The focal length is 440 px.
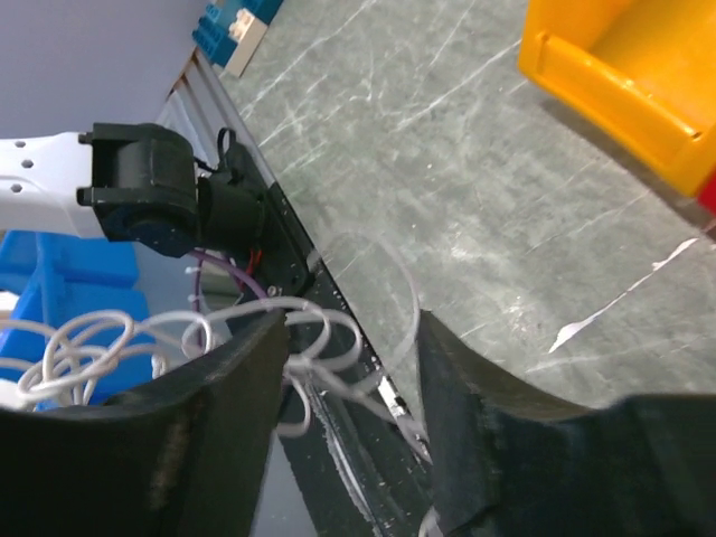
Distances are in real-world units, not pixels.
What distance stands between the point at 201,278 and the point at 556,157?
36.8cm

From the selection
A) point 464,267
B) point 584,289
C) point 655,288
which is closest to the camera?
point 655,288

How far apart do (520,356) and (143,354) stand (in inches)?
16.24

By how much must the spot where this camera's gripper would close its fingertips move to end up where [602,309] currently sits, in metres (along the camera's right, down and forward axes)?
(0.131, 0.005, 0.084)

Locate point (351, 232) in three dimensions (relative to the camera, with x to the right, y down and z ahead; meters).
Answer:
(-0.012, -0.027, 0.355)

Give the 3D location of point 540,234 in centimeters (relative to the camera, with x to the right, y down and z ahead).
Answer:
(10.3, -1.9, 26.0)

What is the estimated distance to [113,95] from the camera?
56.2 centimetres

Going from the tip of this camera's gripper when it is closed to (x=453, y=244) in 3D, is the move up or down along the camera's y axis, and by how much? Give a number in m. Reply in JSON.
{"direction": "up", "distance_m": 0.033}

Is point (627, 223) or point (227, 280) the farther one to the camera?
point (227, 280)

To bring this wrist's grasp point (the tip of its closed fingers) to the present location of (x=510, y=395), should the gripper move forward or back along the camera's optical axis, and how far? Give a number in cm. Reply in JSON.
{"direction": "back", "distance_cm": 7.1}

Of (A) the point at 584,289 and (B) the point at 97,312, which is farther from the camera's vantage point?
(B) the point at 97,312

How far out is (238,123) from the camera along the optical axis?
0.483 meters

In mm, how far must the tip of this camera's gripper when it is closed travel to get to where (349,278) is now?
200

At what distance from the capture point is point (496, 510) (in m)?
0.063

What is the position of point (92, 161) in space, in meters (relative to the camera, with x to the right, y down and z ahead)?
(-0.194, -0.074, 0.307)

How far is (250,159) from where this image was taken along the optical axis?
45.4cm

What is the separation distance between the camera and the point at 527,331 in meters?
0.257

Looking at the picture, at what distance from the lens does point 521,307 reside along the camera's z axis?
0.261 metres

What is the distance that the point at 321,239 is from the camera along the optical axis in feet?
1.233

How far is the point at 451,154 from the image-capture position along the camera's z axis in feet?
1.010

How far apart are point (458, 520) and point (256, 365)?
0.055m

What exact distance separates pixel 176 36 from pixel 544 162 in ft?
1.640

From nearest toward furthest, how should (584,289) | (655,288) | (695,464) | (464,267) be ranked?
(695,464)
(655,288)
(584,289)
(464,267)

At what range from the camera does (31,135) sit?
54.9 cm

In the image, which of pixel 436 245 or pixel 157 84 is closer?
pixel 436 245

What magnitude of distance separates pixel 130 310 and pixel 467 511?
0.542 meters

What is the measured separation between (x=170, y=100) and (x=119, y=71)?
6.8 centimetres
